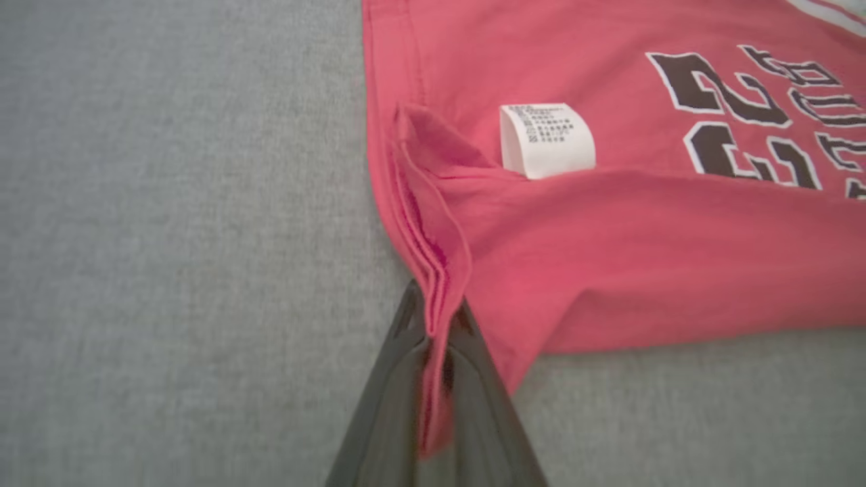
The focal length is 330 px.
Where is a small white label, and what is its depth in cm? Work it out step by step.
Location: (549, 146)
Edges: (500, 142), (592, 139)
Size in the image = √((592 - 500)² + (142 - 139)²) = 92 px
Physical size ≈ 3.2 cm
Depth = focal length · physical size / size in the image = 330 · 3.2 / 92 = 11.5 cm
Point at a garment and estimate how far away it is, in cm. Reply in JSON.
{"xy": [693, 242], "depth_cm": 12.3}
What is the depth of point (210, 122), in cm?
11.2
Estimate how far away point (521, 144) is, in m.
0.11
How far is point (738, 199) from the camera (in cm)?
13.1
